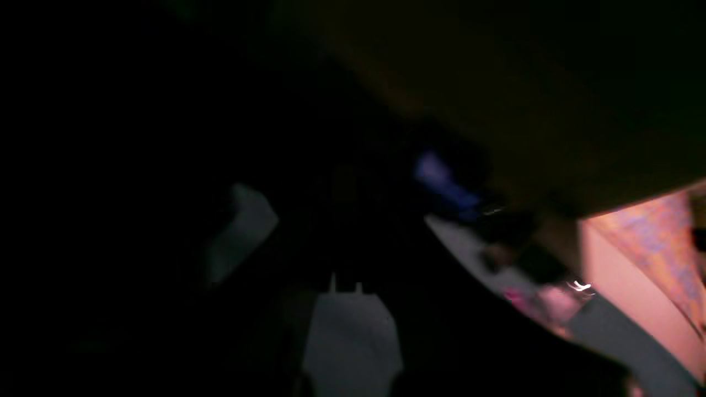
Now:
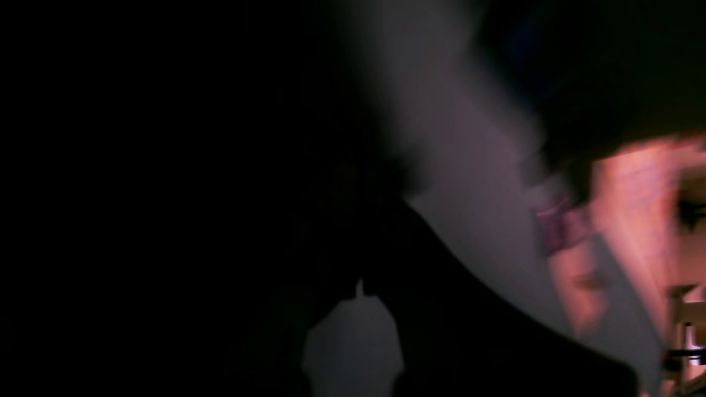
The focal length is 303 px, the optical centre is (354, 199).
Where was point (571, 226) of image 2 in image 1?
[543, 301]
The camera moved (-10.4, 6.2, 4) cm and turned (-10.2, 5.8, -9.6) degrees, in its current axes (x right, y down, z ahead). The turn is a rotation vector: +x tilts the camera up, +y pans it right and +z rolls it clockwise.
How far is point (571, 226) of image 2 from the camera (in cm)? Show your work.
Same point in image 1: (543, 301)
Lens distortion: small
With the camera's turn undone = (543, 301) rotated by (10.2, -5.8, 9.6) degrees = (482, 265)
Disparity in x = 482 - 571 = -89 px
Pixels from centre = 482 - 354 = 128 px
Depth = (focal length * move right - pixels from centre * move ahead) / disparity = (303 * (-10.4) - 128 * 4) / (-89) = (-3151.2 - 512) / (-89) = -3663.2 / (-89) = 41.2 cm
